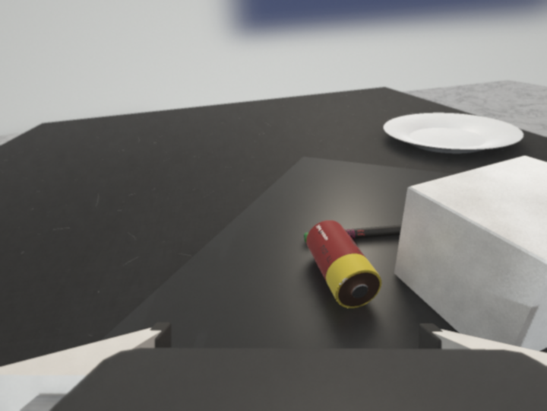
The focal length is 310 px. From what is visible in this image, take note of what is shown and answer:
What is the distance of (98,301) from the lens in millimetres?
191

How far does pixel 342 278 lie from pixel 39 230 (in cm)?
26.0

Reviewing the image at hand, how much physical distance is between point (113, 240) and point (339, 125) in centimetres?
36.1

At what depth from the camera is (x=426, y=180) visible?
0.967 feet

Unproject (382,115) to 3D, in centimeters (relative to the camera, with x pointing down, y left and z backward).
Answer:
(-14.9, -18.0, -51.7)

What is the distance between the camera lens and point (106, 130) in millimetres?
555

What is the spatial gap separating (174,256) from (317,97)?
0.550 metres

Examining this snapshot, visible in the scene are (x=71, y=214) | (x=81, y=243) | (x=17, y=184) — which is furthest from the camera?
(x=17, y=184)

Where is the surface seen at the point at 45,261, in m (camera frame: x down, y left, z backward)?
(0.041, 0.167, -0.230)

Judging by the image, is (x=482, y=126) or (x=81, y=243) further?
(x=482, y=126)

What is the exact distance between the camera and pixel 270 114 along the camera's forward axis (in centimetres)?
57.4

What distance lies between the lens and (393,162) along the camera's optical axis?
344mm

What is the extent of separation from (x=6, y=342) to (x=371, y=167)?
0.317 m

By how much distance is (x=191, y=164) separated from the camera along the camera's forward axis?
38.0 centimetres

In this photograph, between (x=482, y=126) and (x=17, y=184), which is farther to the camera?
(x=482, y=126)

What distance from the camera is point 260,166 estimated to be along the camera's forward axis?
36.1 centimetres

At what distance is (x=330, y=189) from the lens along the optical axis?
29.2cm
